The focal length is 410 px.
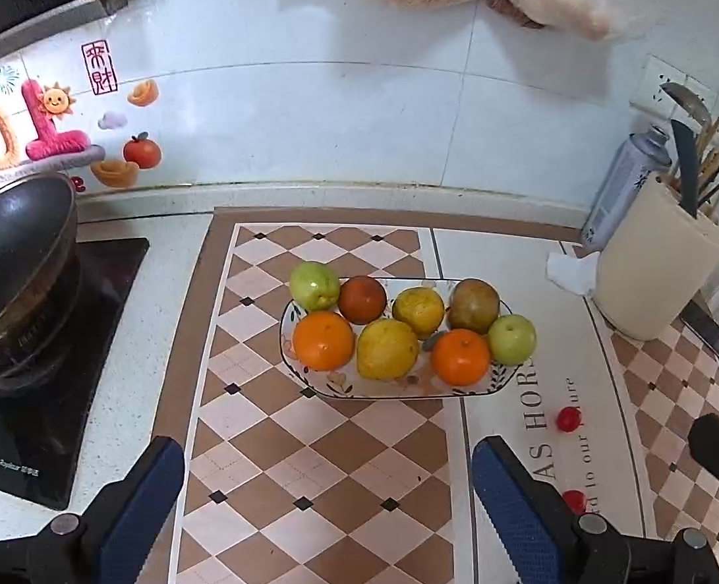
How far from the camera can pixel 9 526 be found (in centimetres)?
26.7

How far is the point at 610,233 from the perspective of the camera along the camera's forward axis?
1.795 ft

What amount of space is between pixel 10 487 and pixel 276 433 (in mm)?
337

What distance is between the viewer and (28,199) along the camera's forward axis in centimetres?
42.3

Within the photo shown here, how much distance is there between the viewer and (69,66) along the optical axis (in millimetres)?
380

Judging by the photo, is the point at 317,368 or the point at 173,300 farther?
the point at 173,300

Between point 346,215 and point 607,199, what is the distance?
1.374 feet

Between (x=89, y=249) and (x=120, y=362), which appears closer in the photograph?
(x=120, y=362)

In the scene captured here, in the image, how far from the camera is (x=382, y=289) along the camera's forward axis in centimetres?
45.9

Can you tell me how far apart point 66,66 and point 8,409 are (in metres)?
0.47

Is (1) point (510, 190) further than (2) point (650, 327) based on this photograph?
Yes

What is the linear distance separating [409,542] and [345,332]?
8.63 inches

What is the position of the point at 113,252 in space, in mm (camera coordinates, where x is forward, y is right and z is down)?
(533, -373, -68)

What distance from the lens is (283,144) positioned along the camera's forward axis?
535 mm

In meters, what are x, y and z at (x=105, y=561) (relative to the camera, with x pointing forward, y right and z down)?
(0.054, -0.049, 0.052)

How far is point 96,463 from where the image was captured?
1.116ft

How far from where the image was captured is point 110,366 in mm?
417
